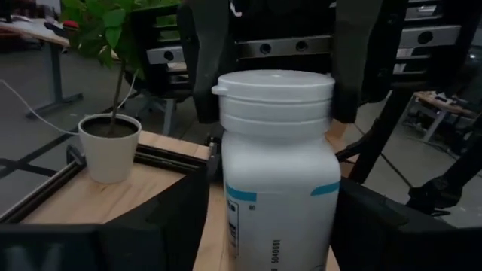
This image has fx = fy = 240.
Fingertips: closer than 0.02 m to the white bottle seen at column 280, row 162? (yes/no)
No.
